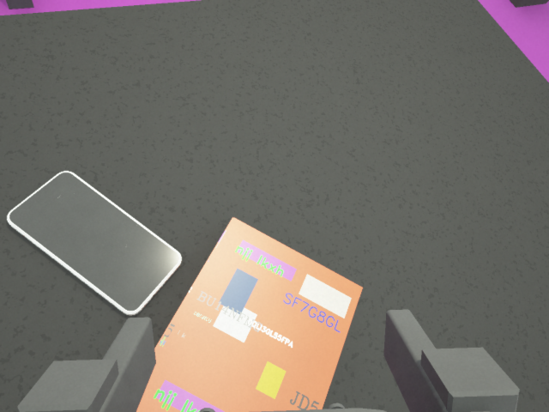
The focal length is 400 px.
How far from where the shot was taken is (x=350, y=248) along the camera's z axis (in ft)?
1.411

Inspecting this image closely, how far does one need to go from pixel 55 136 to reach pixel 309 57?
1.105 ft

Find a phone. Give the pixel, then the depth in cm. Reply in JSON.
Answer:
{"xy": [96, 241], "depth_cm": 35.5}

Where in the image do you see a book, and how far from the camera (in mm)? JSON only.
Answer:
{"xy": [253, 331], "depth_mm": 331}

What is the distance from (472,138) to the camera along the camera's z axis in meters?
0.564

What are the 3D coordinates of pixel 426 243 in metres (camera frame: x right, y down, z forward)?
(0.175, 0.043, 0.460)

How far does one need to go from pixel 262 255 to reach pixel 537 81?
0.606 m

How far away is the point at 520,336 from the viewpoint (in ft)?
1.429

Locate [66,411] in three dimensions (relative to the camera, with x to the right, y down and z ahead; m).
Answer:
(-0.057, 0.056, 0.110)

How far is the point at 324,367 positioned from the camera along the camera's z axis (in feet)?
1.091

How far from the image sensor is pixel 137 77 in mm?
459

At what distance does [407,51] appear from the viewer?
0.617 metres

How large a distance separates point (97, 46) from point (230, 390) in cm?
40.1

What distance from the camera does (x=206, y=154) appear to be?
17.17 inches

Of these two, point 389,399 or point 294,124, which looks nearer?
point 389,399

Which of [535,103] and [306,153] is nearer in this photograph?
[306,153]

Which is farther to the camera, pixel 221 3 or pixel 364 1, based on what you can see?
pixel 364 1

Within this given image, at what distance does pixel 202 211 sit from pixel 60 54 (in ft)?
0.803

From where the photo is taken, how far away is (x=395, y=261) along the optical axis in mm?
437
